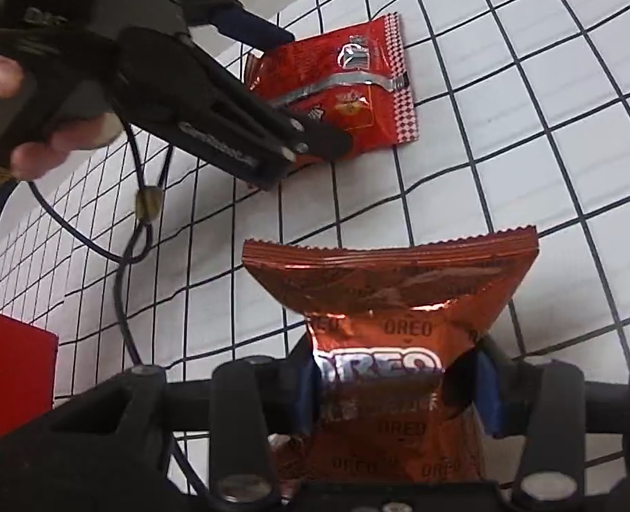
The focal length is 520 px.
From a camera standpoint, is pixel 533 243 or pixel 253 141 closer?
pixel 533 243

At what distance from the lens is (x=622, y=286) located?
16.7cm

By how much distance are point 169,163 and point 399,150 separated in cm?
20.8

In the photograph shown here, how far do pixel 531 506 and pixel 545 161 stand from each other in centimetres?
18.2

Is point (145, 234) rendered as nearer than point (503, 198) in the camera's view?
No

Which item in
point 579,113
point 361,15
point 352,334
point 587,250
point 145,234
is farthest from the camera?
point 145,234

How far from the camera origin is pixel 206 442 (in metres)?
0.26

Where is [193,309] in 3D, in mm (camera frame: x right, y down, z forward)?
(-75, 33, 312)

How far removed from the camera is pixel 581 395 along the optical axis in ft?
0.26

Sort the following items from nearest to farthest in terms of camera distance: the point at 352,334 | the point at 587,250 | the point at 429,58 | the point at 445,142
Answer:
the point at 352,334 → the point at 587,250 → the point at 445,142 → the point at 429,58

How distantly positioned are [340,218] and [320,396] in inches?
6.23

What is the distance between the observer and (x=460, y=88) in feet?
0.81

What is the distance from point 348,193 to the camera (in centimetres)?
26.7

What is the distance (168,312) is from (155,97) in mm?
177

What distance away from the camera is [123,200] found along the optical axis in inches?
16.74

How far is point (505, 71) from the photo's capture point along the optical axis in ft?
0.77

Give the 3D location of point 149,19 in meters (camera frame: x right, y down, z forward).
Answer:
(-0.076, -0.101, 0.203)

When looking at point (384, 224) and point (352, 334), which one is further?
point (384, 224)

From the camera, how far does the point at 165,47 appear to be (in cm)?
19.7

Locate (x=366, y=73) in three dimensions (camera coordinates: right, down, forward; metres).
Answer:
(0.025, -0.097, 0.263)

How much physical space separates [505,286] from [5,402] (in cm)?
40.2

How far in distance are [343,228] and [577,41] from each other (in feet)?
0.49

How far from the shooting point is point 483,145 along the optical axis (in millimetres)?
227
